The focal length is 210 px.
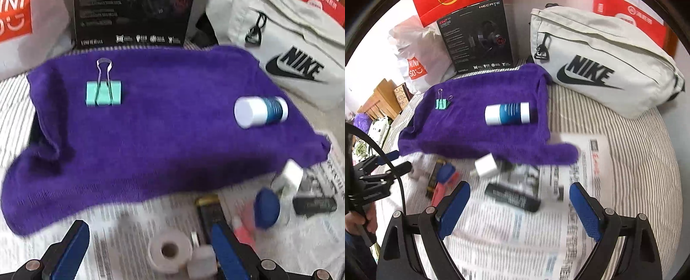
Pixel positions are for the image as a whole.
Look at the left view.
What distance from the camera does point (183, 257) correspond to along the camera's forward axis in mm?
118

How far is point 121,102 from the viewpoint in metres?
0.242

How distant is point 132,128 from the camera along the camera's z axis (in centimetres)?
21.6

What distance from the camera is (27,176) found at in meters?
0.124

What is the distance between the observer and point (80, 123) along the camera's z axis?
20.9 centimetres

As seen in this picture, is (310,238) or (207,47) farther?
(207,47)

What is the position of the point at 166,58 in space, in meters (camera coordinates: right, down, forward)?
(-0.007, -0.125, 0.297)

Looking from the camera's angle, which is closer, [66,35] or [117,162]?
[117,162]

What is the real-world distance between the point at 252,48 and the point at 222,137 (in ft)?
0.704

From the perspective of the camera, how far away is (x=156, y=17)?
0.330 metres

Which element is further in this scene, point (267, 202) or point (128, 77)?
point (128, 77)

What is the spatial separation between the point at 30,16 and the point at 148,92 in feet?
0.672

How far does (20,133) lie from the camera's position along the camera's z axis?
193 mm

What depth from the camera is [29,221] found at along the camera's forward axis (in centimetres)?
12.3

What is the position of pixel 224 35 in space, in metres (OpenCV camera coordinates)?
(0.108, -0.212, 0.369)

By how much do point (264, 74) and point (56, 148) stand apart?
32.2 cm

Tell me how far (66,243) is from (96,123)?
0.154 metres
